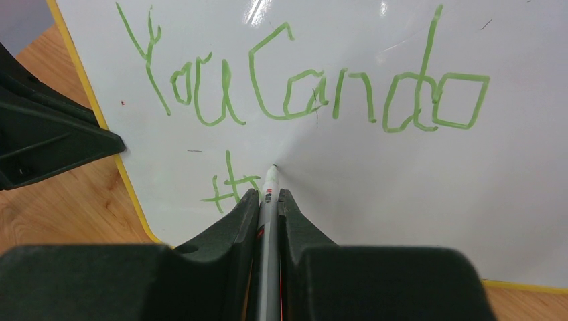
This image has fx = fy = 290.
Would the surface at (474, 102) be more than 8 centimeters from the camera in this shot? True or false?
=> True
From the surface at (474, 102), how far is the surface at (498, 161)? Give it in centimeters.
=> 4.0 centimeters
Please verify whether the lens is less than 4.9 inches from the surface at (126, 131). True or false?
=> False
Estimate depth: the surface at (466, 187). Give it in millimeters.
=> 175 millimeters
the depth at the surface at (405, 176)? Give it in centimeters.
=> 17.9 centimeters
